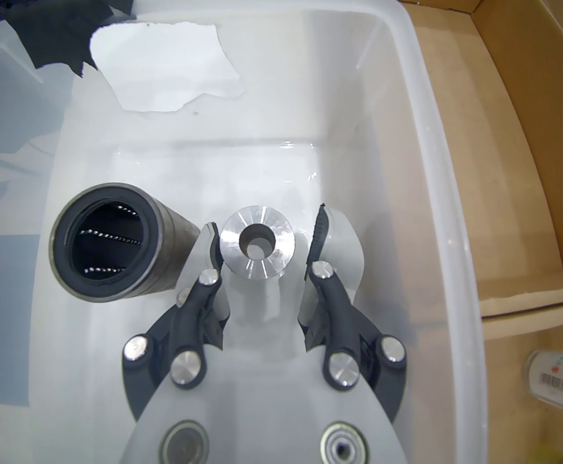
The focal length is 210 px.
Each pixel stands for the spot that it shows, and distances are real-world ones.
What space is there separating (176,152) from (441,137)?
6.96 inches

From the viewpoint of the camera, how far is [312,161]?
175 millimetres

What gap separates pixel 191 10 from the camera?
0.279 feet

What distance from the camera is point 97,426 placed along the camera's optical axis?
0.13 meters

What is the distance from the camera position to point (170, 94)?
12.8cm

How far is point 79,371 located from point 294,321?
6.11 inches

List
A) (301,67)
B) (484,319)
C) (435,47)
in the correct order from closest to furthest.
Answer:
1. (301,67)
2. (484,319)
3. (435,47)

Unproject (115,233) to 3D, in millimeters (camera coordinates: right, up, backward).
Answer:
(-82, -5, -110)

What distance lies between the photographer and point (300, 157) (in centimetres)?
17.5

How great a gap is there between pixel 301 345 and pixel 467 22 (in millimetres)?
396

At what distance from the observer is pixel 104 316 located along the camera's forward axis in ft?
0.48

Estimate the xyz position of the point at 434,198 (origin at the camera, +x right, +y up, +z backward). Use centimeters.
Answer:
(5.3, 0.8, -6.6)

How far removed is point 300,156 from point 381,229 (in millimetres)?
104

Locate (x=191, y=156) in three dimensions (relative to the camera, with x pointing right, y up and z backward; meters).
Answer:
(-0.066, 0.055, -0.174)

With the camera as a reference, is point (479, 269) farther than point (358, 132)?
Yes

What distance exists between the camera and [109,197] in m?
0.10

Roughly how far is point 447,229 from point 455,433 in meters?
0.06

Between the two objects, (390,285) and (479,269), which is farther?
(479,269)

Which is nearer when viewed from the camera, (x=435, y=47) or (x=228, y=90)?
(x=228, y=90)

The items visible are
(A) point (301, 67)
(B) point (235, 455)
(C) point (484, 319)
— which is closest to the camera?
(B) point (235, 455)

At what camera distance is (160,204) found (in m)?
0.10

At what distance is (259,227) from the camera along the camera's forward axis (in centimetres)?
11.7

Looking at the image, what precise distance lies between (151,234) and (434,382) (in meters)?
0.12
